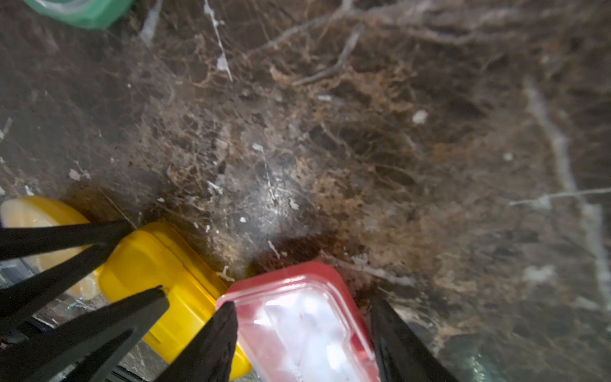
> Can you tell me which is farther away, the spot at (112, 266) or the spot at (178, 18)? Reply in plain English.
It's the spot at (112, 266).
> Can you tell me which is farther away, the spot at (524, 152) or the spot at (482, 362)? Reply in plain English.
It's the spot at (482, 362).
> Can you tell me which is farther away, the spot at (243, 311) or the spot at (386, 336)? Reply in plain English.
It's the spot at (243, 311).
> Find the distance between the spot at (107, 63) and the camera. Reply in plain English.
Around 3.8in.
